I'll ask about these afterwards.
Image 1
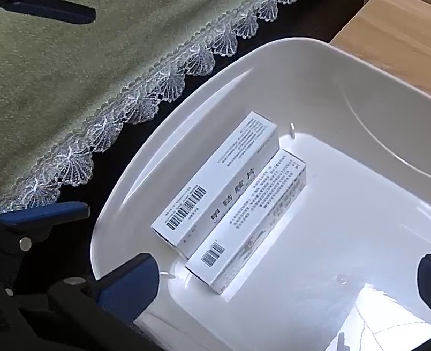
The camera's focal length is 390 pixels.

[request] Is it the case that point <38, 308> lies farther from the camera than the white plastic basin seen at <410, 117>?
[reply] No
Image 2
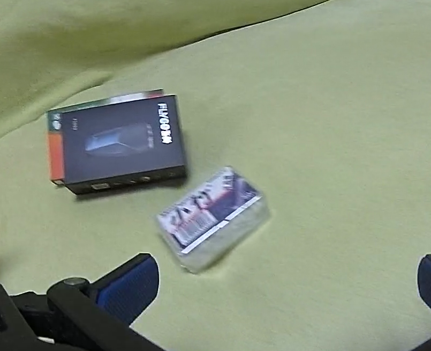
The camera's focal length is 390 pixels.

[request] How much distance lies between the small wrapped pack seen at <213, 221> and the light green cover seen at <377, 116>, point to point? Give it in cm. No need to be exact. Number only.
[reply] 21
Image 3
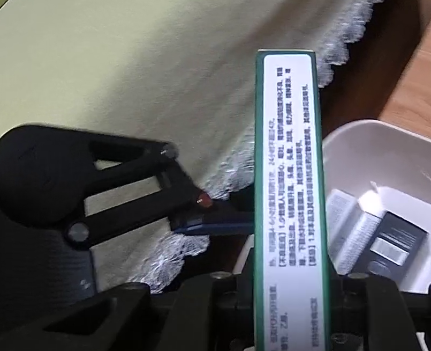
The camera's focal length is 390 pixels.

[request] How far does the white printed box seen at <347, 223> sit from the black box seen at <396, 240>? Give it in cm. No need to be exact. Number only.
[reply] 5
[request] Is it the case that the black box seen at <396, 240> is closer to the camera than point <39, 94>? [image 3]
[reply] Yes
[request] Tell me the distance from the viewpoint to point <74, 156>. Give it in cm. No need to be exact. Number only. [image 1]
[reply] 43
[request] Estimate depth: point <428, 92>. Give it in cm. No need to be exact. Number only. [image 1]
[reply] 37
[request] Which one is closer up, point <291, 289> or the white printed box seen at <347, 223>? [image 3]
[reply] point <291, 289>
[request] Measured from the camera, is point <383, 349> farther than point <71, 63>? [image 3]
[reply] No
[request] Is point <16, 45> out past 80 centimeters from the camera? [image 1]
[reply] No
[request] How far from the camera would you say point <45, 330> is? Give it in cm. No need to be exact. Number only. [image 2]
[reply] 9
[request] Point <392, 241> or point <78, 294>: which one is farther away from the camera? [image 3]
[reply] point <392, 241>
